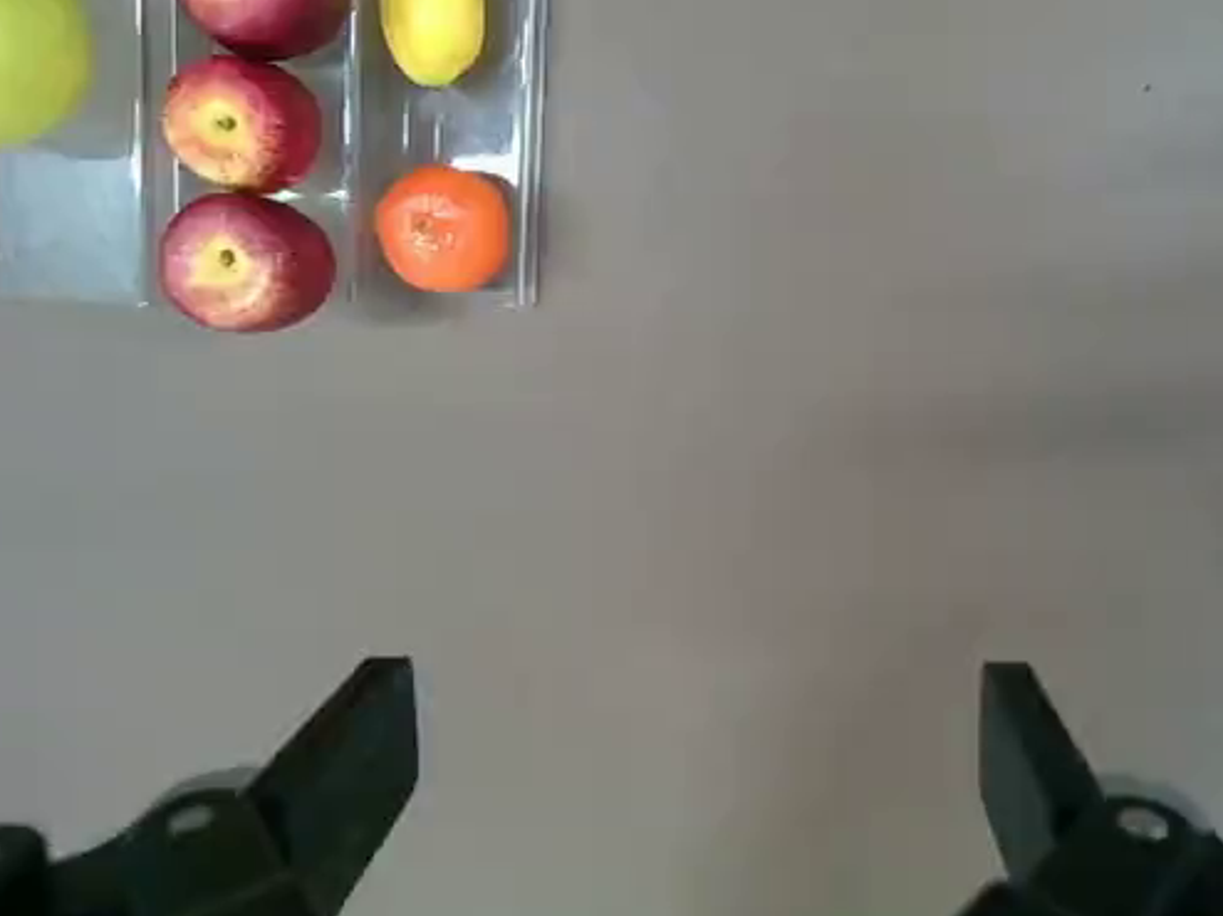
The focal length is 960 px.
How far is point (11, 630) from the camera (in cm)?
67.7
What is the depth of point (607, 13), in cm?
60.5
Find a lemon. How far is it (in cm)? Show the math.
Location: (432, 8)
Edges: (380, 9), (486, 9)
Span in pixels = 486 - 380 = 106 px
Physical span ~ 5.8 cm
Depth = focal length * physical span / span in pixels = 960 * 5.8 / 106 = 52.5 cm
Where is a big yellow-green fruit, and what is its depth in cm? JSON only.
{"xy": [21, 33], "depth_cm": 40.7}
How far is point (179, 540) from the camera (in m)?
0.66
